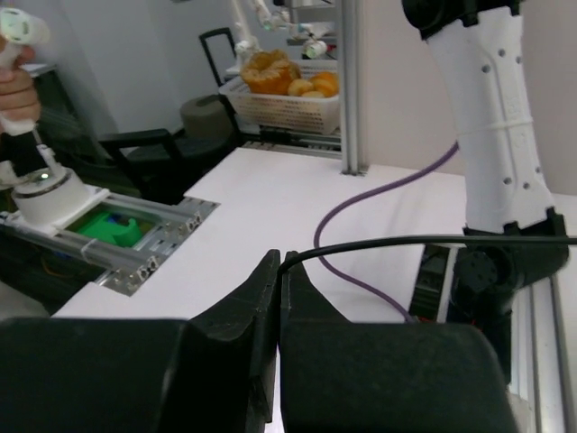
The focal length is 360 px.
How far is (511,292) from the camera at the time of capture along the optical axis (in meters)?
0.38

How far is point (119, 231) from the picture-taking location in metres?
0.63

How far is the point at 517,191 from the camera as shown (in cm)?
32.1

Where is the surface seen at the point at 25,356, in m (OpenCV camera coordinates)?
(-0.024, 0.013, 0.032)

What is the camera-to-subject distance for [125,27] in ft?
7.46

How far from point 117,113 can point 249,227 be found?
219.5cm

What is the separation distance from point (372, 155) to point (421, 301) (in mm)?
338

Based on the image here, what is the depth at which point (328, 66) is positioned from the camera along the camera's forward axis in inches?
39.91

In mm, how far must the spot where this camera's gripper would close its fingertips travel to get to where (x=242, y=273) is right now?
400

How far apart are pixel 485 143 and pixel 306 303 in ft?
1.00

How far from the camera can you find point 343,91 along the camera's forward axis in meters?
0.62

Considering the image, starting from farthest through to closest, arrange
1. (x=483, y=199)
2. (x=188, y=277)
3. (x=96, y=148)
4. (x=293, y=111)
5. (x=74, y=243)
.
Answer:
(x=96, y=148), (x=293, y=111), (x=74, y=243), (x=188, y=277), (x=483, y=199)

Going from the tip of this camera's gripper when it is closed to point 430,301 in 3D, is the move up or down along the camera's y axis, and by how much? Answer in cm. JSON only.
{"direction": "down", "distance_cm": 9.5}

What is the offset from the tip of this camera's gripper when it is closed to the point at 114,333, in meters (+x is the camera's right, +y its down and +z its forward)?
(-0.011, -0.008, -0.116)

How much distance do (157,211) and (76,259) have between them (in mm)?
160

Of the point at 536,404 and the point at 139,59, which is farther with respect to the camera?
the point at 139,59

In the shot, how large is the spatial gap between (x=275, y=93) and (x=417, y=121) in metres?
0.37

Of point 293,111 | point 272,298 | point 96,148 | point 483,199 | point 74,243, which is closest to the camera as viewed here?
point 272,298

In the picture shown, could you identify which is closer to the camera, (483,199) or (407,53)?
(483,199)

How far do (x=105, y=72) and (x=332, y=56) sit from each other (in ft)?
5.75

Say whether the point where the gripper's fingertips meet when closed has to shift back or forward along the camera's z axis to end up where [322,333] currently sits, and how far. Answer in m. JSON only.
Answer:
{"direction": "back", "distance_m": 0.116}

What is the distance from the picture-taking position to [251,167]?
0.78 m

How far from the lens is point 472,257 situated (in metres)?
0.36

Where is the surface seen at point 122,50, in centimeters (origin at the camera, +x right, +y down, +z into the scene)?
(-114.1, -106.7, 229.3)

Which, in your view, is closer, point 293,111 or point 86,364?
point 86,364

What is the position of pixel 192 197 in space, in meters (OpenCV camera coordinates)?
(-0.210, -0.034, 0.716)

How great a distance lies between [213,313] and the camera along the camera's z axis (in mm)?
82
